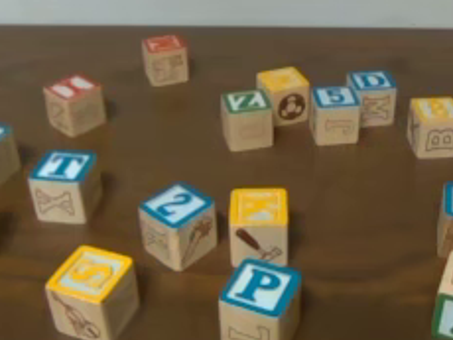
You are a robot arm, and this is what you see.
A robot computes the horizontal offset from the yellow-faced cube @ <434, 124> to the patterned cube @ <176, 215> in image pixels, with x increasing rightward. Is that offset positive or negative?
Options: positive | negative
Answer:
negative
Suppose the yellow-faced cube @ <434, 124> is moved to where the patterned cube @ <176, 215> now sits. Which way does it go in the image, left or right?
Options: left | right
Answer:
left
